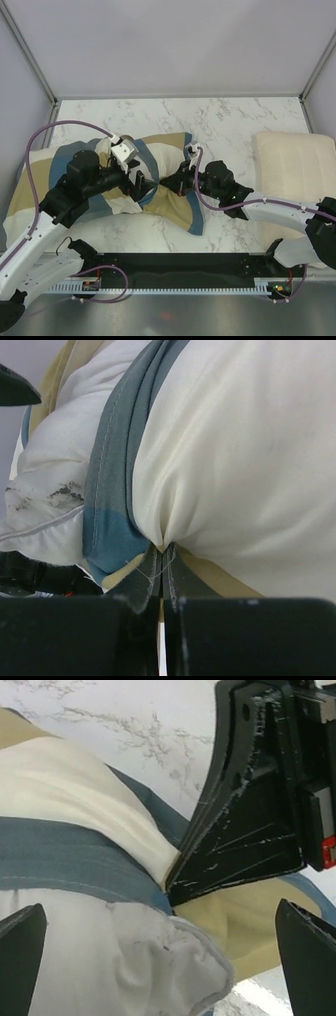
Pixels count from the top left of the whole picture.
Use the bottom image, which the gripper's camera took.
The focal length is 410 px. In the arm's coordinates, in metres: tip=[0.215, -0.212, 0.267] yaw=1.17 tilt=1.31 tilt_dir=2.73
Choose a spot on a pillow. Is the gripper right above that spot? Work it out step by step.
Pillow: pixel (110, 989)
Spot straight below the gripper: (155, 930)
Error right in the image ≈ -0.017 m
Error up in the image ≈ -0.024 m
Image right, in the arm's axes = (cos(yaw), sin(yaw)) = (cos(1.17), sin(1.17)) = (0.390, 0.921)
Image up, in the arm's axes = (-sin(yaw), cos(yaw)) = (-0.921, 0.390)
Move = error right × image right + error up × image up = -0.017 × (0.390, 0.921) + (-0.024) × (-0.921, 0.390) = (0.015, -0.025) m
New position = tip + move = (0.215, -0.212) + (0.015, -0.025) = (0.230, -0.237) m
Length of the move = √(0.015² + (-0.025)²) = 0.029 m
Lined up (within 0.02 m)? 0.029 ≥ 0.02, so no
